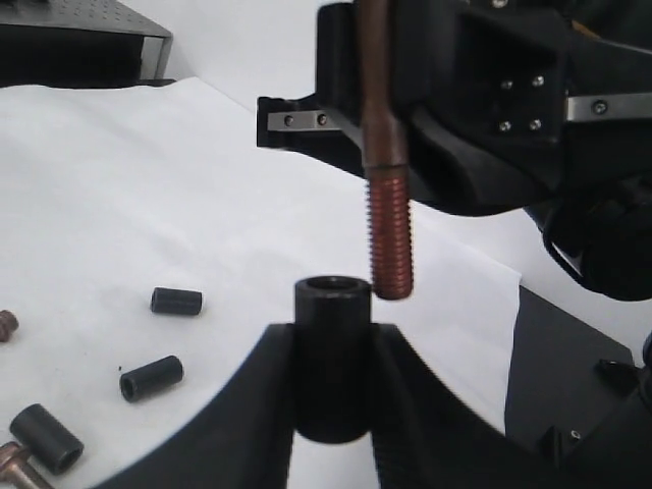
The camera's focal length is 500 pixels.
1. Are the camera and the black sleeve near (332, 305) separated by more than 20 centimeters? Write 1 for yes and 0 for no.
0
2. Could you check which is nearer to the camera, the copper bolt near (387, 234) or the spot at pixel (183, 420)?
the copper bolt near (387, 234)
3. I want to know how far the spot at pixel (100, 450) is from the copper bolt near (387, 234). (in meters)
0.232 meters
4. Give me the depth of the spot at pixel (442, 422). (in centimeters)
7.6 centimeters
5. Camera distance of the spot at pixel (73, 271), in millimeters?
363 millimeters
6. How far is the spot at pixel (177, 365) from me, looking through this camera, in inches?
12.4 inches
